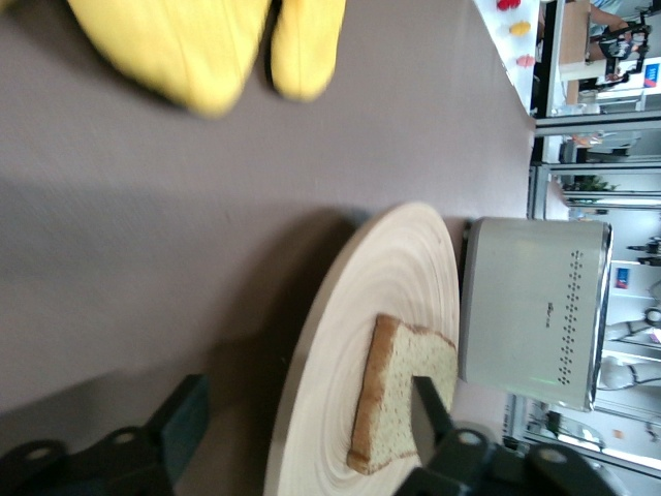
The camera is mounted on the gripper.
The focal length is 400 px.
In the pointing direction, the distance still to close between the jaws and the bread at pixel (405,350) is 11.7 centimeters.
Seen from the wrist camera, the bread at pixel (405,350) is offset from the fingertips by 6.1 centimeters to the right.
